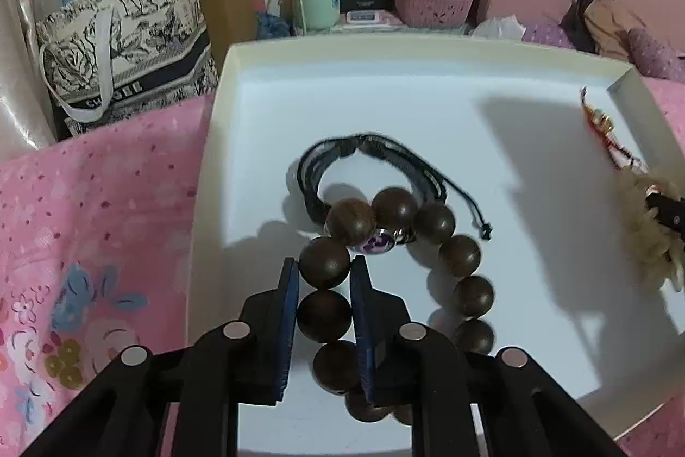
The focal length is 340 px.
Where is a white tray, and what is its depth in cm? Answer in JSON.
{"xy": [493, 112], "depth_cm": 19.6}
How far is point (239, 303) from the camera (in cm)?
14.6
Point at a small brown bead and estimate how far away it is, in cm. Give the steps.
Position in the image: (324, 260)
Opposite edges: (305, 247), (344, 279)
Apparent span = √((344 - 305)² + (279 - 247)²) = 50 px
Actual span ≈ 1.7 cm
Distance from the camera = focal length · actual span / apparent span = 340 · 1.7 / 50 = 11.6 cm
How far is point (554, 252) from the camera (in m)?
0.149
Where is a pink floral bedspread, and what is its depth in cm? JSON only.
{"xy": [65, 267], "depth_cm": 14.9}
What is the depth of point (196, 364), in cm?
6.2
